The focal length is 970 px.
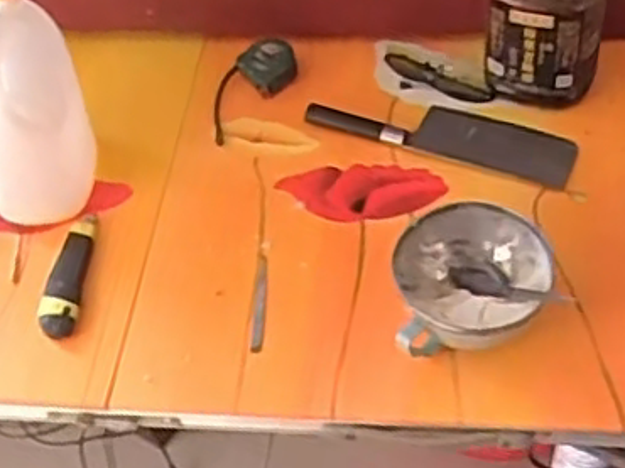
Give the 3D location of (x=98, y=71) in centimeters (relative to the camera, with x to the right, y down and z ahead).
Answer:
(-25.9, -19.7, 117.0)

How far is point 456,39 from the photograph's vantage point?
3.937ft

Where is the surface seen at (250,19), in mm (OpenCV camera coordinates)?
(-78, -272, 1217)

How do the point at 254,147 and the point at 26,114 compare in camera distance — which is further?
the point at 254,147

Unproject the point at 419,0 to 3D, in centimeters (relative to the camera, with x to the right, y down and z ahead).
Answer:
(12.9, -28.1, 115.8)

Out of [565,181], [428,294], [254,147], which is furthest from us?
[254,147]

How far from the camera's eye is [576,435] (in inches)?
34.54

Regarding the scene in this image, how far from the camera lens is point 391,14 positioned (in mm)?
1182

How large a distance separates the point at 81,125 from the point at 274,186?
231mm

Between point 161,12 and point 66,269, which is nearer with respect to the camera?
point 66,269

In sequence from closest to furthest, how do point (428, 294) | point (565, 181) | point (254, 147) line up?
point (428, 294), point (565, 181), point (254, 147)

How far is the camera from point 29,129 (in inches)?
37.23

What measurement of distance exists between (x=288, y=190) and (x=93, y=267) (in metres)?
0.239

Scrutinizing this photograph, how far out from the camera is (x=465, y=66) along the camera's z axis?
1.162m

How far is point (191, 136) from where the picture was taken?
3.804 feet

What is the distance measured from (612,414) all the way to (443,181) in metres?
0.295

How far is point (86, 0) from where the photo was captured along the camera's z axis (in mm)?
1223

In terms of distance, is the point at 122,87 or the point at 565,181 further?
the point at 122,87

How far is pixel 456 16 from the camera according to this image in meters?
1.182

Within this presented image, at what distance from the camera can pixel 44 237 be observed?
103.5cm

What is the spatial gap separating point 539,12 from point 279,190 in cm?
34.7
